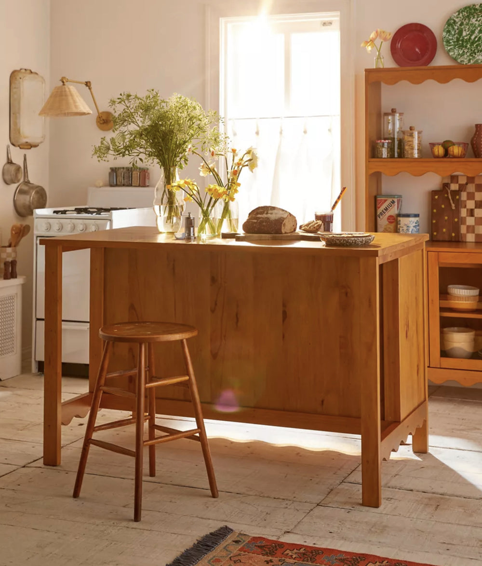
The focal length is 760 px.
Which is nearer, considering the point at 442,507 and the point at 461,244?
the point at 442,507

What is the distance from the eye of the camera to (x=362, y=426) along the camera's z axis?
106 inches

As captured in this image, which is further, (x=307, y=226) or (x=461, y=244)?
(x=461, y=244)

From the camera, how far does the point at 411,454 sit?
330 centimetres

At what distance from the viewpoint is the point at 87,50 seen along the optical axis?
5.32m

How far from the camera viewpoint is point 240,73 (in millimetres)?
5020

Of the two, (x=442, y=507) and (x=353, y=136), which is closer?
(x=442, y=507)

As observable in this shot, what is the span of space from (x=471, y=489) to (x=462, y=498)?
0.12 meters

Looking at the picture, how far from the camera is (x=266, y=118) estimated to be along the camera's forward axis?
499cm

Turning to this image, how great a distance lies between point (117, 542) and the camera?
239 cm

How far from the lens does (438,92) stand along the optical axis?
4574mm

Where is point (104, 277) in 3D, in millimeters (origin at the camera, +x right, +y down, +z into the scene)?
(-613, -26, 3416)

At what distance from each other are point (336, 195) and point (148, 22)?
175 cm

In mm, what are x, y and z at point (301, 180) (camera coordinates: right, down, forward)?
(391, -666, 4949)

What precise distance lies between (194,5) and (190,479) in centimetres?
333

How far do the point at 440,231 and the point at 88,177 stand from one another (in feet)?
8.10

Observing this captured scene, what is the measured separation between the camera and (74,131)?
540 centimetres

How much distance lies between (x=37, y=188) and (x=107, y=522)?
323cm

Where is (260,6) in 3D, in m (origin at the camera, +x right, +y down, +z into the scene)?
(0.12, -1.77, 4.88)

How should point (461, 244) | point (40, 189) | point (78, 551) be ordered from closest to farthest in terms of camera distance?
point (78, 551), point (461, 244), point (40, 189)

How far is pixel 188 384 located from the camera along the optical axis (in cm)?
280

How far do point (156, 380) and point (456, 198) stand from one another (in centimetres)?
258

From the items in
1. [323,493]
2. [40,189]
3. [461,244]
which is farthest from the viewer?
[40,189]
